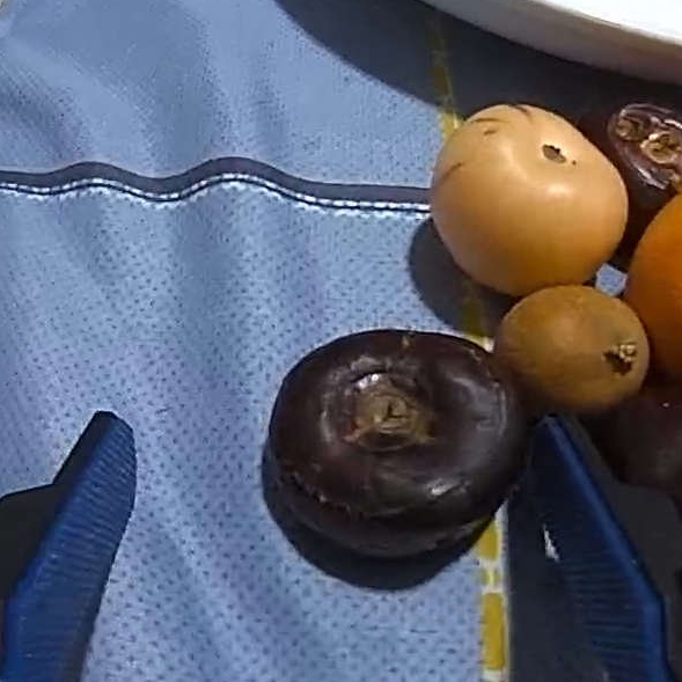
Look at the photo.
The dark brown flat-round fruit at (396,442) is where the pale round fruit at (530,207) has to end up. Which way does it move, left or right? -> left
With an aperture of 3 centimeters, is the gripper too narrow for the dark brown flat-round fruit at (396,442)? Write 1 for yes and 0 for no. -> 1
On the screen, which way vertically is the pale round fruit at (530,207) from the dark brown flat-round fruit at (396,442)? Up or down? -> up
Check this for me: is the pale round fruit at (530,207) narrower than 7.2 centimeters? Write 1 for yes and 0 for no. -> 1
